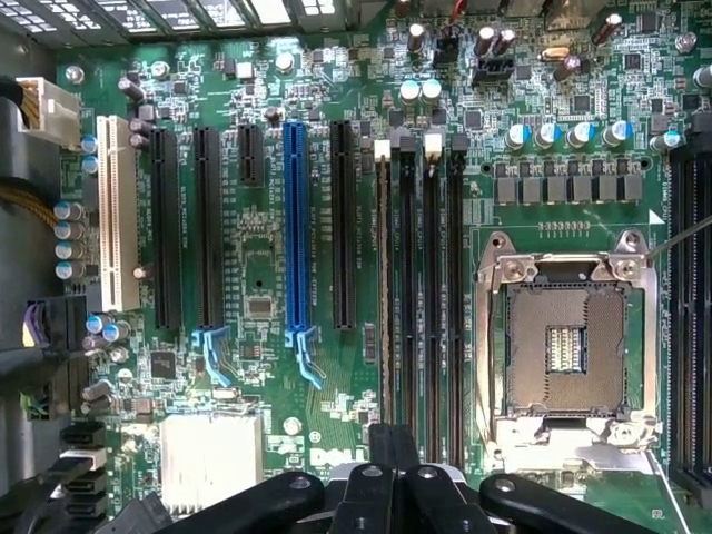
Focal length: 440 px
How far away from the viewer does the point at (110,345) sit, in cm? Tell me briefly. Close to 20.7 cm.
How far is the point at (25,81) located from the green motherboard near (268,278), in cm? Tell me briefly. About 12.8 cm, straight-line.
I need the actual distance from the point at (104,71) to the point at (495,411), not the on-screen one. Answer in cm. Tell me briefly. Roughly 23.8 cm in a straight line.
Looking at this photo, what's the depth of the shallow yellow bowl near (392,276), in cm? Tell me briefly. I'd need a view that shows the shallow yellow bowl, and this one doesn't.
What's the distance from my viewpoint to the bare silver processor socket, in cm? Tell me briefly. I'd say 19.0 cm.
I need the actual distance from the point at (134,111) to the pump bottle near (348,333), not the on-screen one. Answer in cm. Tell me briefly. This image doesn't seem to have a pump bottle in it.
